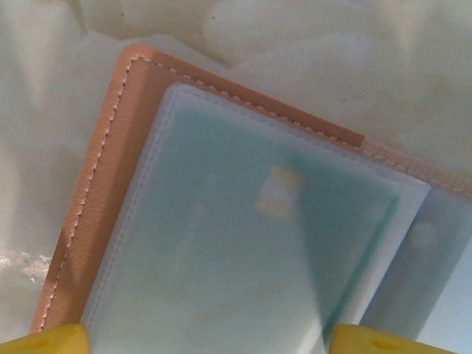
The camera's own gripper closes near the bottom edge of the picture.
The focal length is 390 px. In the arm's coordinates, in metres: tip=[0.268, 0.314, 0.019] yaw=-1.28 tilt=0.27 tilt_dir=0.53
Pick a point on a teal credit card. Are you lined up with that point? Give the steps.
Teal credit card: pixel (259, 233)
Where the gripper would land: (211, 340)
Offset right in the image ≈ 0.011 m
Offset up in the image ≈ 0.028 m
Image right, in the arm's axes = (cos(yaw), sin(yaw)) = (cos(-1.28), sin(-1.28)) = (0.287, -0.958)
Image up, in the arm's axes = (-sin(yaw), cos(yaw)) = (0.958, 0.287)
Move = offset right · image right + offset up · image up = 0.011 · (0.287, -0.958) + 0.028 · (0.958, 0.287) = (0.030, -0.003) m
New position = tip + move = (0.268, 0.314) + (0.030, -0.003) = (0.298, 0.311) m
Length of the move = √(0.030² + (-0.003)²) = 0.030 m
Lined up (within 0.02 m)? 0.030 ≥ 0.02, so no
